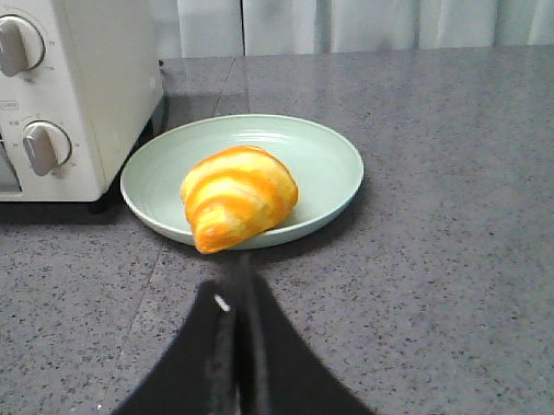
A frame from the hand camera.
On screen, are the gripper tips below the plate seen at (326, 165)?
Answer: Yes.
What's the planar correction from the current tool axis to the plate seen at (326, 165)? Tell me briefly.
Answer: Move the gripper 83 millimetres right and 87 millimetres down.
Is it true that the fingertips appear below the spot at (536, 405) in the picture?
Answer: No.
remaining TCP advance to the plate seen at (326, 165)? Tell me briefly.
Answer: That'd be 340 millimetres.
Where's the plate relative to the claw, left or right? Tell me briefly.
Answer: Right!
